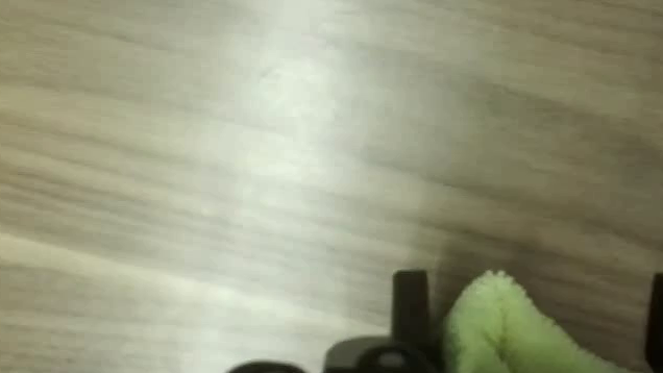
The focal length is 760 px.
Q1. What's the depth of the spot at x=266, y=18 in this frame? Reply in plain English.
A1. 0.210 metres or so.

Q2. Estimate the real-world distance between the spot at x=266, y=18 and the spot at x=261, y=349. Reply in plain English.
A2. Best guess: 0.090 metres.

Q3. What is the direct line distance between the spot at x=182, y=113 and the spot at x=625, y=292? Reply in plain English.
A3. Roughly 0.128 metres in a straight line.

